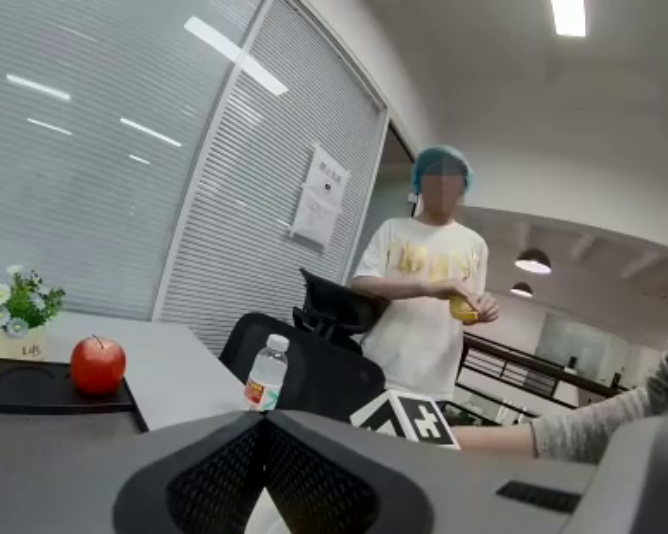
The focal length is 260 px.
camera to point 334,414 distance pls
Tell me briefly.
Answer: Approximately 76 cm.
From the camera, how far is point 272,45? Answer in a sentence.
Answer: Its depth is about 100 cm.
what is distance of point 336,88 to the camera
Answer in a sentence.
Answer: The camera is 140 cm from point 336,88.
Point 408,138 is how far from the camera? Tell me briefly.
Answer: About 220 cm from the camera.
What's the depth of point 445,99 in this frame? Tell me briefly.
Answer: About 286 cm.
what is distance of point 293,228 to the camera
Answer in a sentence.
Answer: It's 130 cm away.
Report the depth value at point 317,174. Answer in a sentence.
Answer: Its depth is about 136 cm.
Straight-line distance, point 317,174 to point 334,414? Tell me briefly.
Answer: Close to 113 cm.
